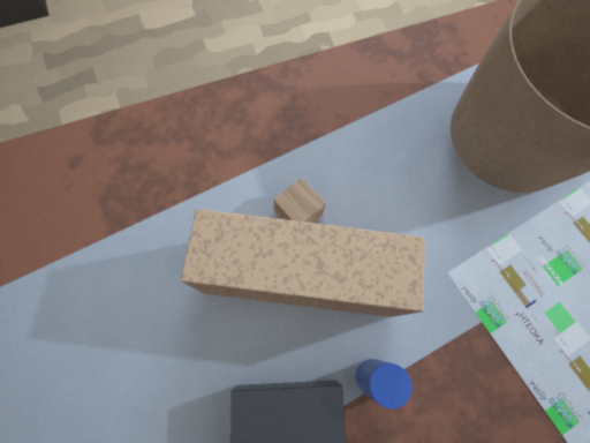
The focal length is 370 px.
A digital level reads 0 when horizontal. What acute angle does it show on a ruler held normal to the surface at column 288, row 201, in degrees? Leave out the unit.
90
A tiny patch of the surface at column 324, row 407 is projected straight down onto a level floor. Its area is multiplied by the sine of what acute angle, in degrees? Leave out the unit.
90
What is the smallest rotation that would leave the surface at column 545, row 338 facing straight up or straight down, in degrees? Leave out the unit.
0
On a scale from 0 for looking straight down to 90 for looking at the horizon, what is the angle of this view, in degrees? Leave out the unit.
17
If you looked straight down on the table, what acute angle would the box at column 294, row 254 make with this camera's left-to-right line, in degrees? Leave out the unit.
7
